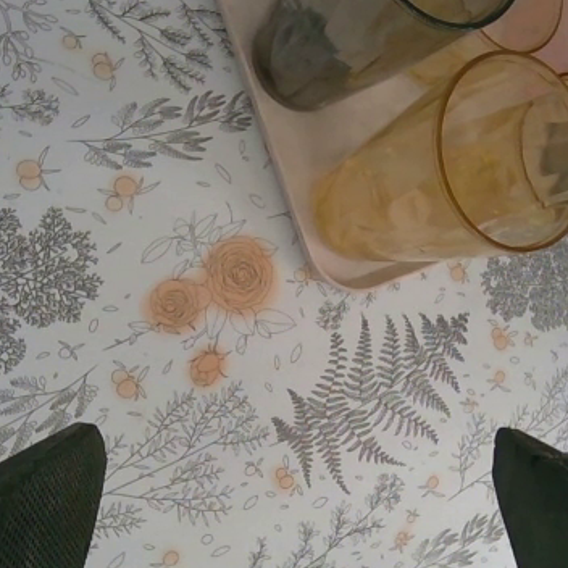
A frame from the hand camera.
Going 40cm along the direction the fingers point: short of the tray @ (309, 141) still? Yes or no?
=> no
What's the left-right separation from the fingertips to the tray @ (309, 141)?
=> right 0.6cm
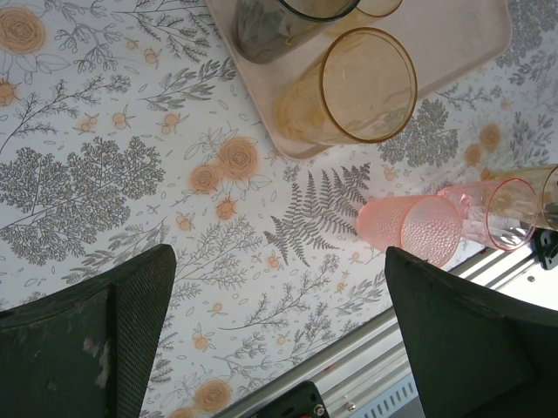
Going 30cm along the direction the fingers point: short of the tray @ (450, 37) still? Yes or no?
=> yes
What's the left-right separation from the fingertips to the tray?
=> right 22.1cm
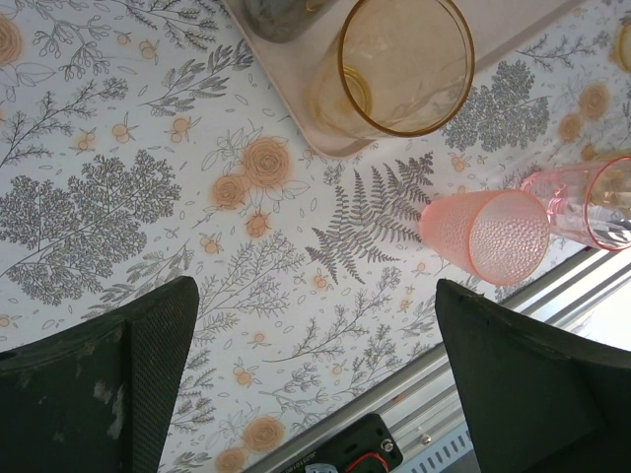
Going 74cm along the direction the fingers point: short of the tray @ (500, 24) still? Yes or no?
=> no
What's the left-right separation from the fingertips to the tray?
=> right 17.9cm
